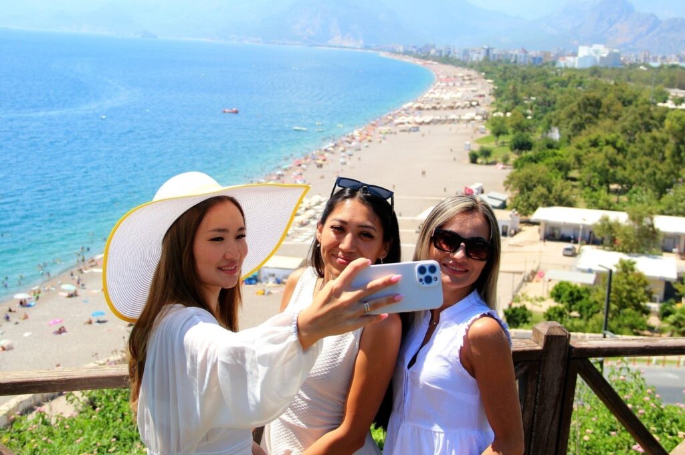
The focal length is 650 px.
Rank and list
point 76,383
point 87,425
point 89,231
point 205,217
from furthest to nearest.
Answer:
point 89,231
point 87,425
point 76,383
point 205,217

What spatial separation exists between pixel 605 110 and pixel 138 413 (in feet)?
184

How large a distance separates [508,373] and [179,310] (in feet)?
3.11

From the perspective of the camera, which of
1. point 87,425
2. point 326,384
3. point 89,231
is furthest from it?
point 89,231

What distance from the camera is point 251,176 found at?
42188 millimetres

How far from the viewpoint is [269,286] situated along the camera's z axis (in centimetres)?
2106

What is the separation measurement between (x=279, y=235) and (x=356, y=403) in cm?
58

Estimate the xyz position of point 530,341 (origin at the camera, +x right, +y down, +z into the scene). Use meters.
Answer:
(0.74, 0.45, 2.56)

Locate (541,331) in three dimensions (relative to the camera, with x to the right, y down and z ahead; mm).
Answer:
(775, 405, 2535)

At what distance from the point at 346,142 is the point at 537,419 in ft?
170

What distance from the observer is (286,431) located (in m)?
2.03

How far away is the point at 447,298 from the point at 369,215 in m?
0.37

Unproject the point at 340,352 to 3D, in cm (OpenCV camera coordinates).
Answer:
(-1, 37, 192)

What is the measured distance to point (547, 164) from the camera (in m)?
37.2

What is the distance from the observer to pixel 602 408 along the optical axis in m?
3.98

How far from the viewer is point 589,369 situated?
8.45 feet

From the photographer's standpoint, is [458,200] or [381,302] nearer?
[381,302]

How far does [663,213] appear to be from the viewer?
28.4 metres

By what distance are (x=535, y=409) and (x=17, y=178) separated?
4493 centimetres

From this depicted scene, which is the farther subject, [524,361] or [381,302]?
[524,361]

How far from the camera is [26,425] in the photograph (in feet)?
15.0

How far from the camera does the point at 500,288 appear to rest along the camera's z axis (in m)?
20.5

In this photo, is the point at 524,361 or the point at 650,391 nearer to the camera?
the point at 524,361
